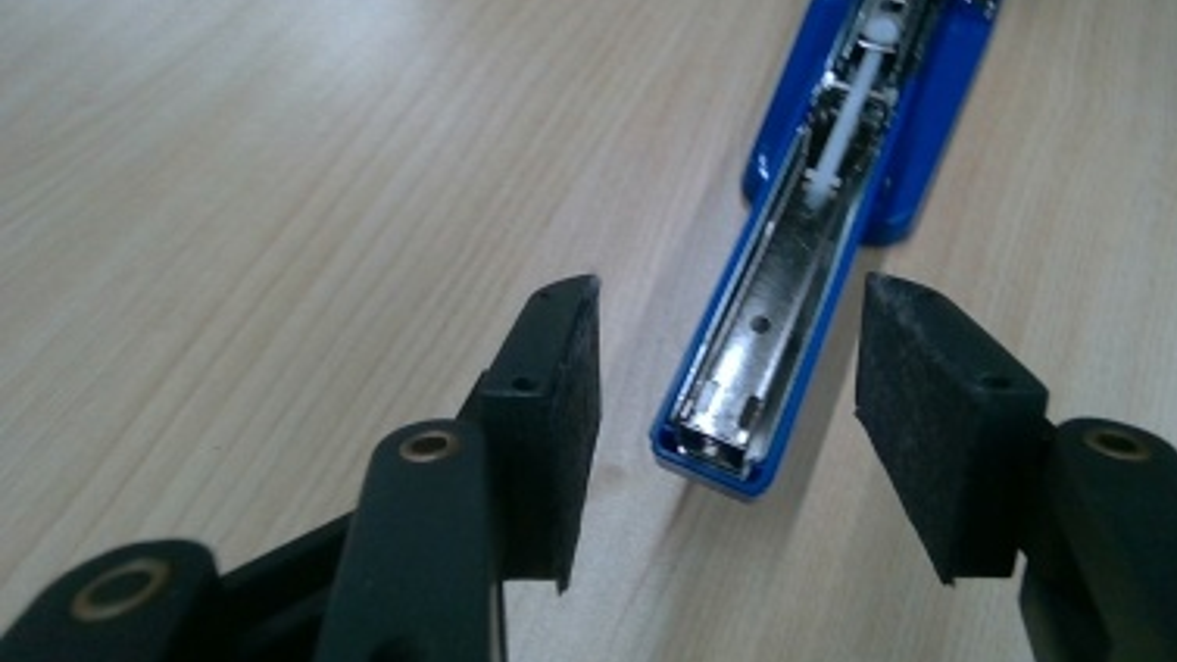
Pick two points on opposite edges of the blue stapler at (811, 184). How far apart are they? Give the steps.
Actual size ≈ 4.6 cm
Endpoints: (750, 160), (910, 223)
Size in pixels = sqrt((910 - 750)^2 + (223 - 160)^2) = 172 px
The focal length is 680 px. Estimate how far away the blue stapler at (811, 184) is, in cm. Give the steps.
Depth = focal length * actual size / size in pixels = 680 * 4.6 / 172 = 18.2 cm
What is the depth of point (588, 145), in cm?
21.2
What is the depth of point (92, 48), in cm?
24.9
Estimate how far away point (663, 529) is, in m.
0.158
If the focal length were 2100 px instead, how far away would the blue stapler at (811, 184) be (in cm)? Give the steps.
Depth = focal length * actual size / size in pixels = 2100 * 4.6 / 172 = 56.2 cm
